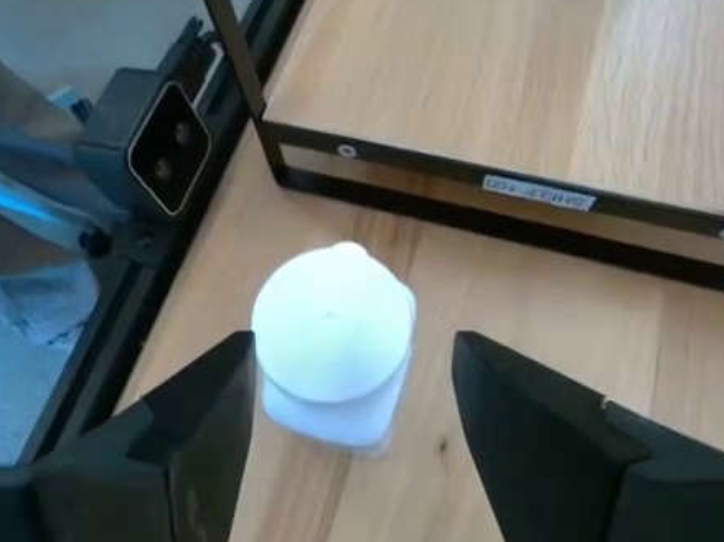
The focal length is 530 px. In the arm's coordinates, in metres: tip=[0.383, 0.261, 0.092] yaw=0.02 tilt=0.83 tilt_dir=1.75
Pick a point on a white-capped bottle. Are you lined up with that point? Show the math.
White-capped bottle: pixel (332, 333)
Going straight down, the gripper lands at: (369, 376)
Gap right in the image ≈ -0.008 m
Gap up in the image ≈ 0.009 m
Image right, in the arm's axes = (cos(yaw), sin(yaw)) = (cos(0.02), sin(0.02)) = (1.000, 0.020)
Image up, in the arm's axes = (-sin(yaw), cos(yaw)) = (-0.020, 1.000)
Move = gap right * image right + gap up * image up = -0.008 * (1.000, 0.020) + 0.009 * (-0.020, 1.000) = (-0.008, 0.009) m
Goal = tip + move = (0.383, 0.261) + (-0.008, 0.009) = (0.375, 0.270) m
Length of the move = sqrt((-0.008)^2 + 0.009^2) = 0.012 m
Lined up (within 0.02 m)? 0.012 < 0.02, so yes
